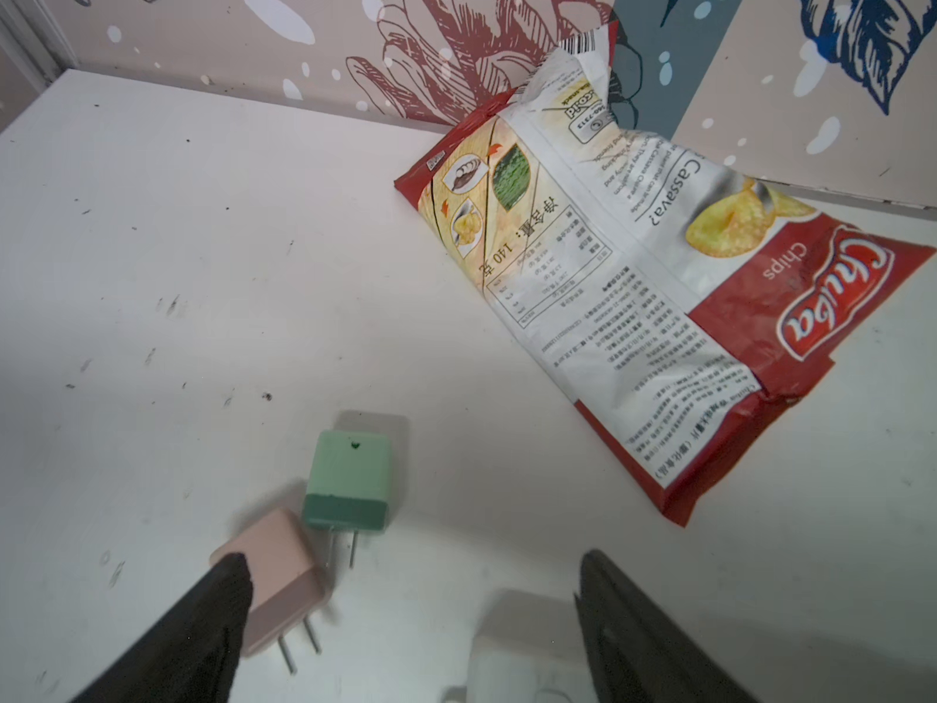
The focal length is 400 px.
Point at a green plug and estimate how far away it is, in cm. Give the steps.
Location: (349, 479)
Opposite edges: (307, 488), (388, 504)
Size in the image = sqrt((388 - 307)^2 + (504 - 488)^2) = 83 px
Real size: about 4.1 cm
Distance = focal length * real size / size in the image = 400 * 4.1 / 83 = 19.8 cm
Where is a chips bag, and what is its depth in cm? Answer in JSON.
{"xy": [681, 289], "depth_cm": 21.8}
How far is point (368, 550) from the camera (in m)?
0.209
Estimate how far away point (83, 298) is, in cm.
27.5
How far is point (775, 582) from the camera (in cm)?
20.4
